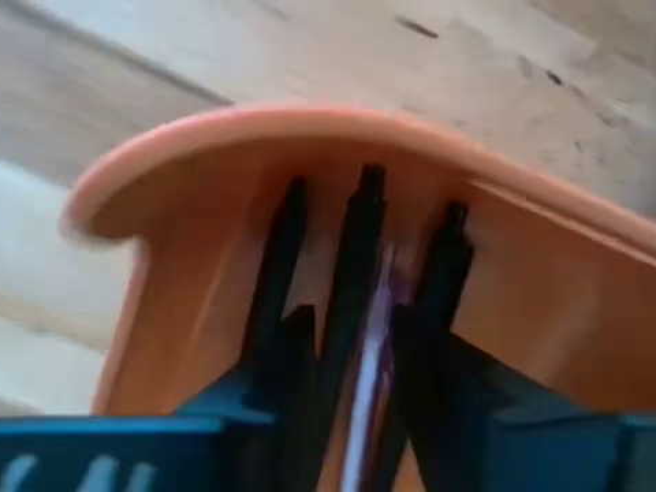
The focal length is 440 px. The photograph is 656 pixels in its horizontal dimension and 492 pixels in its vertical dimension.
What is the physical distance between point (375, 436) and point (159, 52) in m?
0.127

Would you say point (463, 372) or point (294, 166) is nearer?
point (463, 372)

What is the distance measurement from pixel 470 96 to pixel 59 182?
119 mm

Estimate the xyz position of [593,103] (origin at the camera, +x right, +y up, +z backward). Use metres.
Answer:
(0.072, 0.039, -0.121)

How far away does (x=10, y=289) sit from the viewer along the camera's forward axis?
141mm

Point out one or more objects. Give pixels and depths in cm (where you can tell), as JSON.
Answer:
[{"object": "orange bin", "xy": [212, 137]}, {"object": "dark pen", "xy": [368, 205], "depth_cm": 12.3}]

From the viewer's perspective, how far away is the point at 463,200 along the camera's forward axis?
0.415ft

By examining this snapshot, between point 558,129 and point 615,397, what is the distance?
0.089m

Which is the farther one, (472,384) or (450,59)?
(450,59)

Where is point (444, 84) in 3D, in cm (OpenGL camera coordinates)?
(3.1, 4.3, -11.9)

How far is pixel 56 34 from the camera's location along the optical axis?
4.41 inches

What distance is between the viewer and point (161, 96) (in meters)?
0.119

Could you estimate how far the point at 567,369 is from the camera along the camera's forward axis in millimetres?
145

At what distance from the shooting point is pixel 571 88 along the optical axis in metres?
0.120

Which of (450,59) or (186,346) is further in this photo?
(186,346)

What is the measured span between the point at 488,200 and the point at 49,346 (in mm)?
152

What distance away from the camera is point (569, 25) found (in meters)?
0.114

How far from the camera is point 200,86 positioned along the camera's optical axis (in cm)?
11.8
